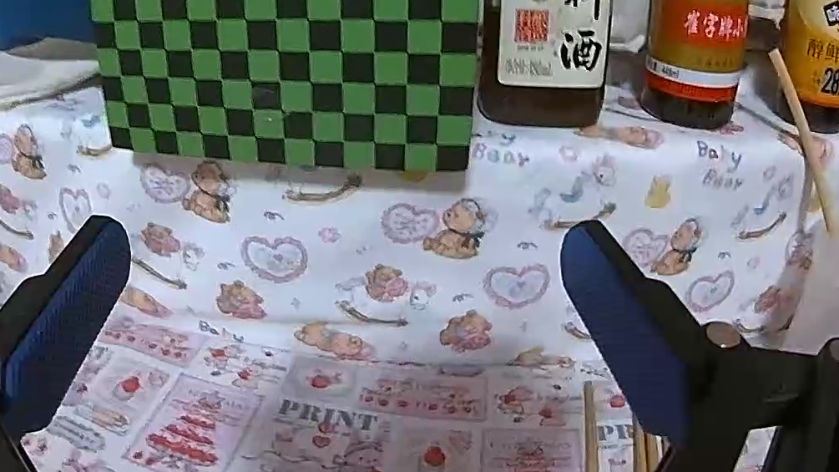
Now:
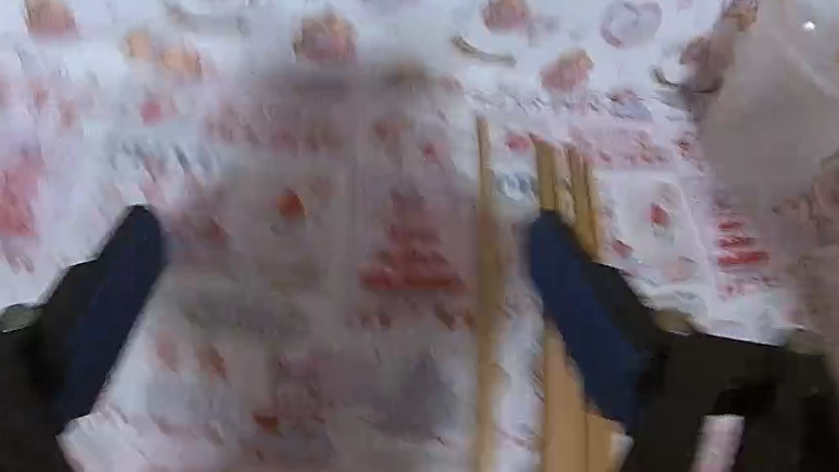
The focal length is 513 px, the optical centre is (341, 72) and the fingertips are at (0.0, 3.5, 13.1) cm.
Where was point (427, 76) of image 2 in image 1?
[547, 358]
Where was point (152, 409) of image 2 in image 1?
out of view
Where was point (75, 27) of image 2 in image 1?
[262, 314]
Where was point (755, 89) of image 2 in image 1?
[817, 318]
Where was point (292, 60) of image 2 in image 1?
[439, 349]
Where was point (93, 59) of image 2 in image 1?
[272, 340]
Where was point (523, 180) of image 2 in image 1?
[621, 429]
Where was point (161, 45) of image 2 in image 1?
[332, 335]
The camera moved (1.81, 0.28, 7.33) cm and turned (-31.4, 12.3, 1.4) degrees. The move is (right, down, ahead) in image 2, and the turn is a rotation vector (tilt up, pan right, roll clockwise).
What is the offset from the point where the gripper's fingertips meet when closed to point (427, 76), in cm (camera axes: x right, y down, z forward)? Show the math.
Same point in image 1: (547, 358)
Lens distortion: too large to triangulate
Depth ≈ 25.7 cm
Right of the camera = (x - centre x) × depth / focal length = (427 - 341) × 25.7 / 513 = 4.3 cm
Down from the camera = (y - centre y) × depth / focal length = (76 - 72) × 25.7 / 513 = 0.2 cm
Offset = (right, down, depth) - fingertips = (4.3, 0.2, 25.7) - (0.0, 3.5, 13.1) = (4.3, -3.3, 12.6) cm
If I closed now, would that point be between the fingertips? no
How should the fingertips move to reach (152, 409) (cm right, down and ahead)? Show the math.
Same point in image 1: out of view, so can't triangulate
Depth ≈ 13.8 cm
Right of the camera ≈ -6.4 cm
Down from the camera ≈ 11.4 cm
Offset = (right, down, depth) - fingertips = (-6.4, 11.4, 13.8) - (0.0, 3.5, 13.1) = (-6.4, 7.9, 0.7) cm
If I closed now, would that point be between the fingertips? no
